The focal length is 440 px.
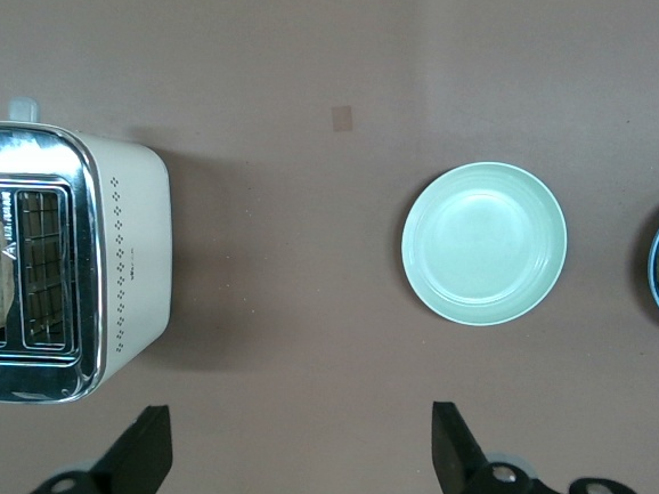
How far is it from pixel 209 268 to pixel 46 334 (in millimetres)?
199

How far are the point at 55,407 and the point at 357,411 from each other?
406 mm

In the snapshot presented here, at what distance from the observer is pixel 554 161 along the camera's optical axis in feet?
1.761

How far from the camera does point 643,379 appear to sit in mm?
570

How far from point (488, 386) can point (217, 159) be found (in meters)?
0.453

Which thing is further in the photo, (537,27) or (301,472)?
(301,472)

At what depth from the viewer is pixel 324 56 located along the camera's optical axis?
52.5 centimetres

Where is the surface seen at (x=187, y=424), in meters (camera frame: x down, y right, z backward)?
(0.239, -0.190, -0.591)

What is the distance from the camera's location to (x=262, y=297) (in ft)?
1.855

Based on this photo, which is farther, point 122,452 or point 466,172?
point 466,172

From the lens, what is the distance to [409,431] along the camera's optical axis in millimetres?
586

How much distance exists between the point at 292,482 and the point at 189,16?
610 mm

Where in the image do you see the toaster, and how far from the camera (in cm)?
(123, 253), 41.7 cm

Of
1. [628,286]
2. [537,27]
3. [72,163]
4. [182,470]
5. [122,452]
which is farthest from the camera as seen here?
[182,470]

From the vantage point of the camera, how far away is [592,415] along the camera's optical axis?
0.578 metres

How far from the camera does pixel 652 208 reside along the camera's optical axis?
0.541 metres

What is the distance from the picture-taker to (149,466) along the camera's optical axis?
13.3 centimetres

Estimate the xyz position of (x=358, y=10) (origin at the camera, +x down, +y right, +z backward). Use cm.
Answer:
(-27.8, 3.4, -51.8)
